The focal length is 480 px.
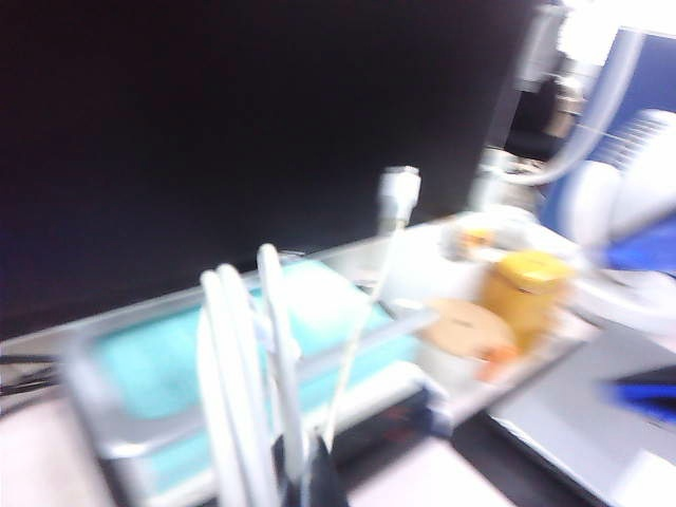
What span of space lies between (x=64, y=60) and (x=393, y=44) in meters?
0.213

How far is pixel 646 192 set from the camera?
0.625 m

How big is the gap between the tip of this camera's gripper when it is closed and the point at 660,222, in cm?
13.9

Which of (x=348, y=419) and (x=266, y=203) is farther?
(x=348, y=419)

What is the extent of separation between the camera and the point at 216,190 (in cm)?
30.3

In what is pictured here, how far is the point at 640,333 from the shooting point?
67.8cm

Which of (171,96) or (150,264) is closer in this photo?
(171,96)

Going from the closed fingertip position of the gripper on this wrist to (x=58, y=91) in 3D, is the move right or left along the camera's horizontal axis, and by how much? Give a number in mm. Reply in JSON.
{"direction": "left", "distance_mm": 124}

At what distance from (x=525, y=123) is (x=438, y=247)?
3372 millimetres

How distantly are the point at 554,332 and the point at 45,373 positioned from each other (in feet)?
1.979

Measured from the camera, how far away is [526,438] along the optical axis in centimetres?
47.1

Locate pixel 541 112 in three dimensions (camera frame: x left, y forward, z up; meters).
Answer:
(-1.414, 3.509, 1.039)

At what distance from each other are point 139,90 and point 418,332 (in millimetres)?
360

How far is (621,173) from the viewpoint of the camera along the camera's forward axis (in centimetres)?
65.9

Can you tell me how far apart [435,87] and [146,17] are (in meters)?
0.236

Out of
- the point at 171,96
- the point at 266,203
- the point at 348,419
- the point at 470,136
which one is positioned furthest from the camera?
the point at 470,136

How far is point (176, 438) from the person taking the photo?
316mm

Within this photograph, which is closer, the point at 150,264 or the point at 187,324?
the point at 150,264

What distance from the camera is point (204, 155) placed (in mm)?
286

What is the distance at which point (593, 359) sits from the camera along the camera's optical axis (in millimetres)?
601

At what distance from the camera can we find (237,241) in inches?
13.12

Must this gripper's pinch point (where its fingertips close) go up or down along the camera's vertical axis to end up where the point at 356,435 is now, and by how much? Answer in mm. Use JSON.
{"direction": "down", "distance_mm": 117}

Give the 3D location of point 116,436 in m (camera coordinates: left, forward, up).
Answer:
(0.147, 0.308, -0.116)

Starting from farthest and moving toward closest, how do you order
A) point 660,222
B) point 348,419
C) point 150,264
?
1. point 348,419
2. point 150,264
3. point 660,222

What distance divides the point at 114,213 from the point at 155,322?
0.572ft

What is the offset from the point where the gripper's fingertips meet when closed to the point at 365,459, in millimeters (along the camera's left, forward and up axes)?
(-26, 319, -139)

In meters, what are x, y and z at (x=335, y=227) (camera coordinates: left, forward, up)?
(0.010, 0.396, 0.023)
